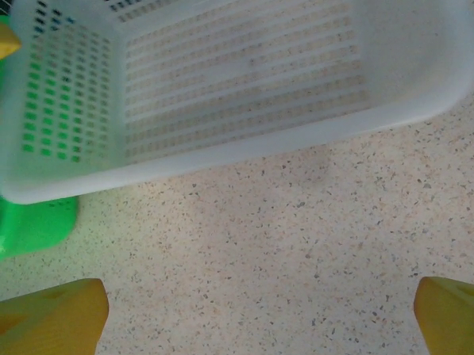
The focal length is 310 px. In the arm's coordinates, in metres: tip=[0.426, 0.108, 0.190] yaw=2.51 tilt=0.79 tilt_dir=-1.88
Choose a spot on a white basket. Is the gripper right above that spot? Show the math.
White basket: pixel (136, 84)
Where the gripper would land: (324, 276)
Gap right in the image ≈ -0.197 m
Gap up in the image ≈ 0.212 m
Image right, in the arm's axes = (cos(yaw), sin(yaw)) = (cos(2.51), sin(2.51)) = (-0.807, 0.590)
Image up, in the arm's axes = (-sin(yaw), cos(yaw)) = (-0.590, -0.807)
Move = gap right × image right + gap up × image up = -0.197 × (-0.807, 0.590) + 0.212 × (-0.590, -0.807) = (0.034, -0.287) m
Target = tip + move = (0.426, 0.108) + (0.034, -0.287) = (0.460, -0.179) m
Distance to move = √(0.034² + (-0.287)²) = 0.289 m
Lined up (within 0.02 m)? 0.289 ≥ 0.02, so no
